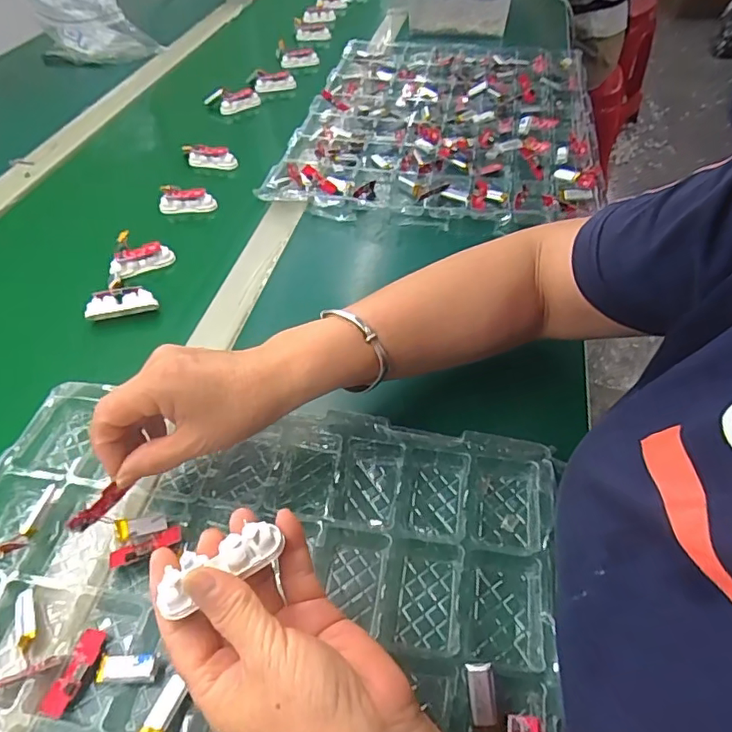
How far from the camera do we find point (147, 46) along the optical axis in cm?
91.6

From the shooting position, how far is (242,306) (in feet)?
1.639

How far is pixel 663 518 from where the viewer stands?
248 mm

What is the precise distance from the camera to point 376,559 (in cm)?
34.6

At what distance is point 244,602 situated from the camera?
0.239m

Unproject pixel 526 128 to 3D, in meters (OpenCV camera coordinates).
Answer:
(0.211, -0.313, 0.712)

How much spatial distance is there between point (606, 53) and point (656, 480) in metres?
1.564

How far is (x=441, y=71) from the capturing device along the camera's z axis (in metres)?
0.843

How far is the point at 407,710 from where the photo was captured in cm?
23.0

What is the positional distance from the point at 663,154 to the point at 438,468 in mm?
2385

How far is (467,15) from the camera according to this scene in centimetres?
101.0

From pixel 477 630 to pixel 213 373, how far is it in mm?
215

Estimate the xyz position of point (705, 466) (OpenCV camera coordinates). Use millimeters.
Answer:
(153, 45, 243)

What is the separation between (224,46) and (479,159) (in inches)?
25.18

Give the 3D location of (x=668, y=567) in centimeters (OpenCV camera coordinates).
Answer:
(13.2, 8.8, 23.6)

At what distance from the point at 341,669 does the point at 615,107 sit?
1766mm

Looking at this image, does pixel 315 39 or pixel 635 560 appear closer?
pixel 635 560

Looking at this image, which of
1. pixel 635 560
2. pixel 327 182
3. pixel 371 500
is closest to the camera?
pixel 635 560

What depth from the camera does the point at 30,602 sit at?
0.319 m

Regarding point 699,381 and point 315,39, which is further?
point 315,39

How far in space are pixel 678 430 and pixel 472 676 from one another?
0.536 ft

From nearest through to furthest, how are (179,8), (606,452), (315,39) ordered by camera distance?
(606,452)
(315,39)
(179,8)

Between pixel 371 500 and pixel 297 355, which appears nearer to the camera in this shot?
pixel 297 355
